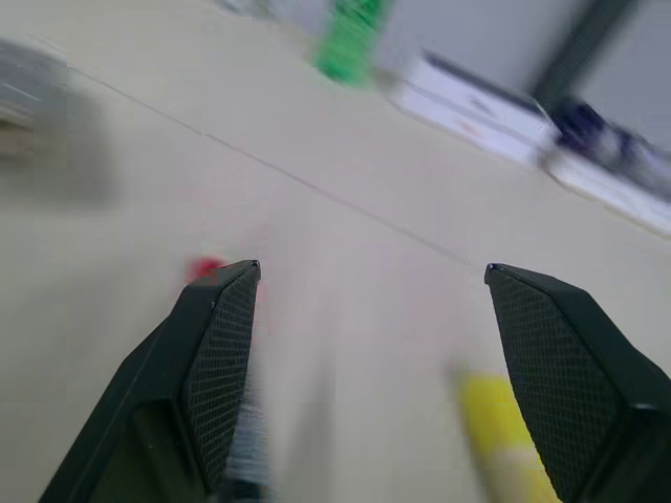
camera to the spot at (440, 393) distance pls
The camera depth at the spot at (440, 393) is 188 millimetres.
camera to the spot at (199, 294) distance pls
The camera depth at the spot at (199, 294) is 76 millimetres.
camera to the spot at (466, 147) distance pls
The camera depth at the spot at (466, 147) is 498 millimetres.
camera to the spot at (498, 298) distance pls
The camera depth at the spot at (498, 298) is 98 millimetres.
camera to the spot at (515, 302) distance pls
The camera depth at the spot at (515, 302) is 89 millimetres.
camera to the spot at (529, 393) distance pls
The camera depth at the spot at (529, 393) is 80 millimetres.
